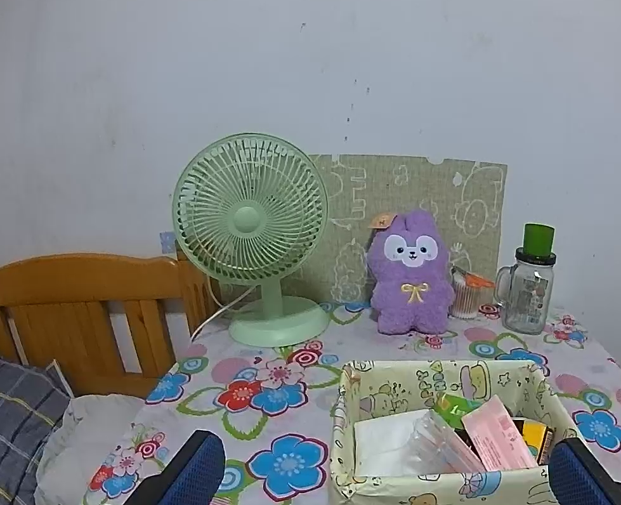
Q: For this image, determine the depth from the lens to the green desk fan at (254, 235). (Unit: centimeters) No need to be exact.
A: I'd say 52 cm.
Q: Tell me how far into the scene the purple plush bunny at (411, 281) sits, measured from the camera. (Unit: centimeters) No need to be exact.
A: It's about 61 cm away.
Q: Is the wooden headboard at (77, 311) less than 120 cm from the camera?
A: Yep.
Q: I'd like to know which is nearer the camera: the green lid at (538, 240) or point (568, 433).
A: Point (568, 433) is the nearer one.
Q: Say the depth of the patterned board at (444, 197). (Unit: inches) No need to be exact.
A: About 27 in from the camera.
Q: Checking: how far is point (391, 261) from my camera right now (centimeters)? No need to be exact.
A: Maybe 64 cm.
